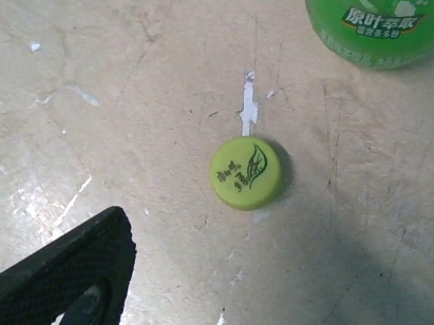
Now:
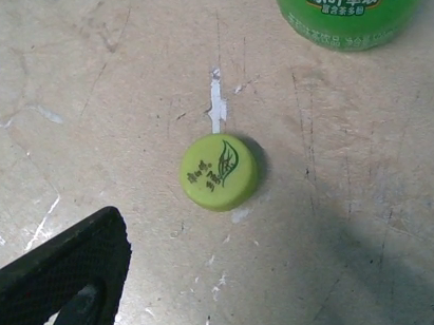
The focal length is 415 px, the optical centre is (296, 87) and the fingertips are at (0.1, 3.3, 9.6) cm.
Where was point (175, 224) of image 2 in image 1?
[199, 217]
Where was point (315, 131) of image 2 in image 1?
[340, 144]
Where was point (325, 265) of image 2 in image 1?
[337, 273]
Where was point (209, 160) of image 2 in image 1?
[239, 162]
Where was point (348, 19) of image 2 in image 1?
[382, 41]
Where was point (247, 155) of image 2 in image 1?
[275, 161]
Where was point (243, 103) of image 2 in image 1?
[274, 109]
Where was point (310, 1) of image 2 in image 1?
[346, 21]
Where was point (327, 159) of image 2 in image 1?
[349, 173]
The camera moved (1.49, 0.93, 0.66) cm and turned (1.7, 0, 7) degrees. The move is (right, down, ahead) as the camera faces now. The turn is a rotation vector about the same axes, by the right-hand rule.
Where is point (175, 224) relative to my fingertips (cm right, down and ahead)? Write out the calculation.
In image 1: (199, 217)
Lens distortion: small
With the camera's turn undone = (199, 217) rotated by (-1.7, 0, -7) degrees = (215, 242)
Parallax in x = 215 - 175 = 40 px
Pixels from centre = 215 - 296 = -81 px
Depth = (focal length × move right - pixels from centre × move ahead) / parallax = (415 × 1.49 - (-81) × 0.66) / 40 = (618.35 - (-53.46)) / 40 = 671.81 / 40 = 16.8 cm
Right of the camera = (x - centre x) × depth / focal length = (175 - 296) × 16.8 / 415 = -4.9 cm
Down from the camera = (y - centre y) × depth / focal length = (224 - 87) × 16.8 / 415 = 5.5 cm
Offset = (right, down, depth) - fingertips = (-4.9, 5.5, 16.8) - (0.1, 3.3, 9.6) = (-5.0, 2.2, 7.2) cm
Would closing now pinch that exact spot? no
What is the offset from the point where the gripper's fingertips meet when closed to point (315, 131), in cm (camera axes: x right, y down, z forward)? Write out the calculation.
In image 1: (340, 144)
Lens distortion: small
With the camera's turn undone = (340, 144) rotated by (-1.7, 0, -7) degrees = (348, 151)
Parallax in x = 348 - 315 = 33 px
Pixels from centre = 348 - 296 = 52 px
Depth = (focal length × move right - pixels from centre × move ahead) / parallax = (415 × 1.49 - 52 × 0.66) / 33 = (618.35 - 34.32) / 33 = 584.03 / 33 = 17.7 cm
Right of the camera = (x - centre x) × depth / focal length = (315 - 296) × 17.7 / 415 = 0.8 cm
Down from the camera = (y - centre y) × depth / focal length = (131 - 87) × 17.7 / 415 = 1.9 cm
Offset = (right, down, depth) - fingertips = (0.8, 1.9, 17.7) - (0.1, 3.3, 9.6) = (0.7, -1.4, 8.1) cm
Would closing now pinch that exact spot? no
